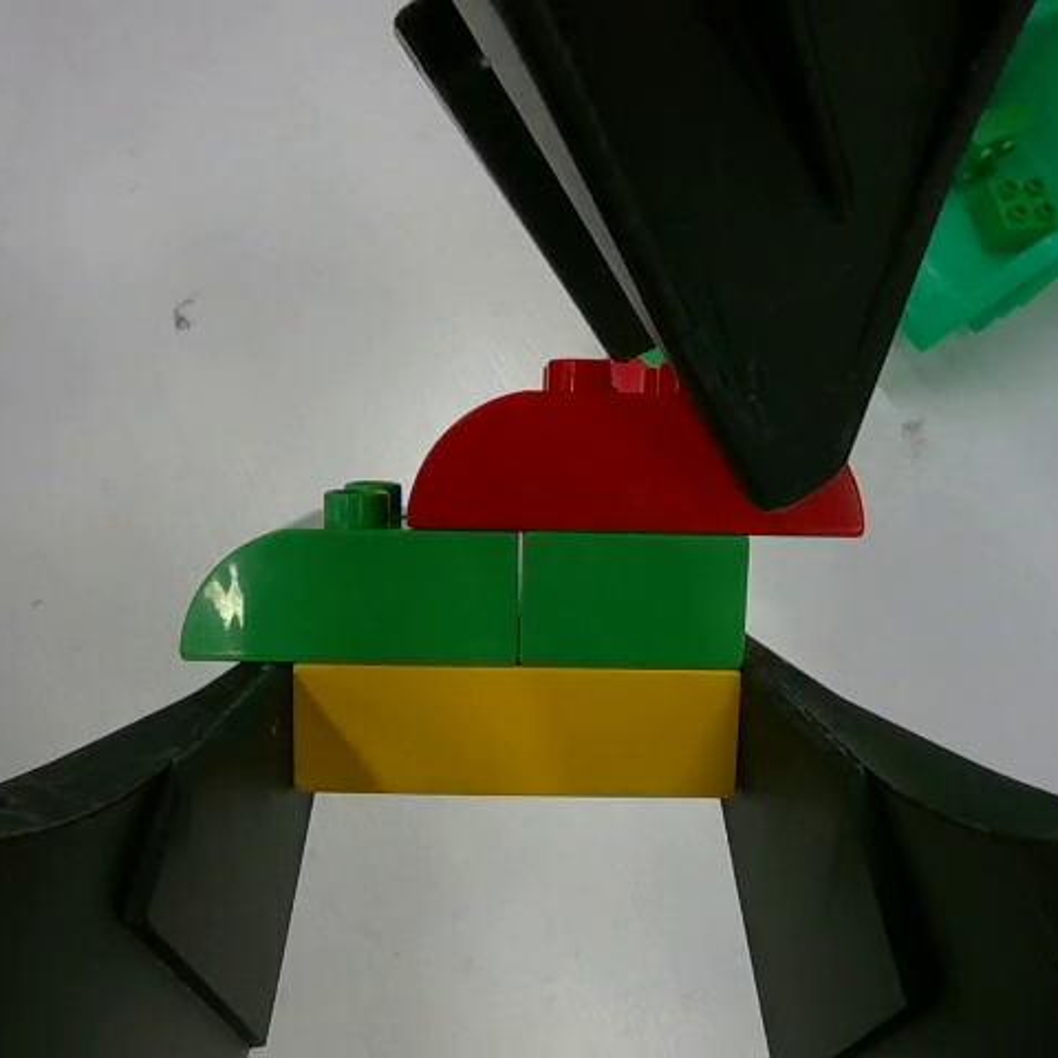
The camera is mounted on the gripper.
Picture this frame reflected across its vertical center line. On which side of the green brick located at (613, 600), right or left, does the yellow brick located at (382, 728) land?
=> Right.
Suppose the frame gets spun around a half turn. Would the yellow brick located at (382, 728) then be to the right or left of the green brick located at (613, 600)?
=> Right.
